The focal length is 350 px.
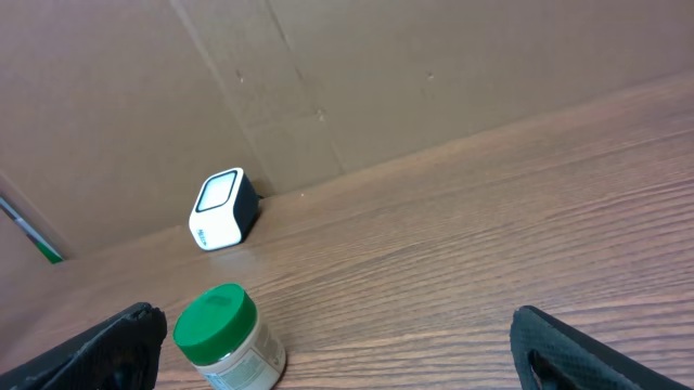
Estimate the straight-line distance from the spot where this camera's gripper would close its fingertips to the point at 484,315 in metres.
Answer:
0.23

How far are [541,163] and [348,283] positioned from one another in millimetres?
284

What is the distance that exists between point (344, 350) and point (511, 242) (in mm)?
191

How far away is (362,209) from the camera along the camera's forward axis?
517 millimetres

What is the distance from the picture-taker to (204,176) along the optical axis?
27.92 inches

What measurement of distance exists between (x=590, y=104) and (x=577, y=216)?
276 millimetres

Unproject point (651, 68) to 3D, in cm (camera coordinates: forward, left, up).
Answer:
(50.1, -44.2, 18.0)

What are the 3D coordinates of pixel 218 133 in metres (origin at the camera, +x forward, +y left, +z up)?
(0.656, 0.234, 0.112)

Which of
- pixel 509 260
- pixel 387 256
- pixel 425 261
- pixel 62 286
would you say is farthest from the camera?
pixel 62 286

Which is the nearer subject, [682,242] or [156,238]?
[682,242]

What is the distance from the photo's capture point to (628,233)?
30.0 centimetres

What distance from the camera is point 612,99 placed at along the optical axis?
1.661ft

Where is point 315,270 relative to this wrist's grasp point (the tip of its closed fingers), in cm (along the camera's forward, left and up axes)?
(33.9, 3.5, -6.0)

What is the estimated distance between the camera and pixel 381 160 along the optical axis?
63.6cm

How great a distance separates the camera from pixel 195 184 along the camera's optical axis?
72.2 centimetres

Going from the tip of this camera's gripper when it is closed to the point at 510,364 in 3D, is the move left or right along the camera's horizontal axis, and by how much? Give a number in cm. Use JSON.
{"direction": "right", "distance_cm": 11.7}

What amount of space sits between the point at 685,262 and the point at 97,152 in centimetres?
89.9

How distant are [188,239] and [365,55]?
473mm

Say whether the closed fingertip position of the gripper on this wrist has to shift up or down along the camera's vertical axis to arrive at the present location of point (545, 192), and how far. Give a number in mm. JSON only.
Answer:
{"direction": "up", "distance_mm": 36}

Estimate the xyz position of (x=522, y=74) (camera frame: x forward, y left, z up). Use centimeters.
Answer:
(53.0, -27.0, 18.1)

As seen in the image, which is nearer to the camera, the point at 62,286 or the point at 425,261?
the point at 425,261

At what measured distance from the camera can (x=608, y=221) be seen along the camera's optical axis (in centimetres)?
31.9

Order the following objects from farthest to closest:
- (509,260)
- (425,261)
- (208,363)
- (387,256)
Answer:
(387,256), (425,261), (509,260), (208,363)

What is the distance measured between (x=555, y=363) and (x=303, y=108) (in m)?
0.57

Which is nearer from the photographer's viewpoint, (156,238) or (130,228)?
(156,238)

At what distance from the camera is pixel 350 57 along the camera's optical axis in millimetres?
555

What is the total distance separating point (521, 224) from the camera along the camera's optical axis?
0.36m
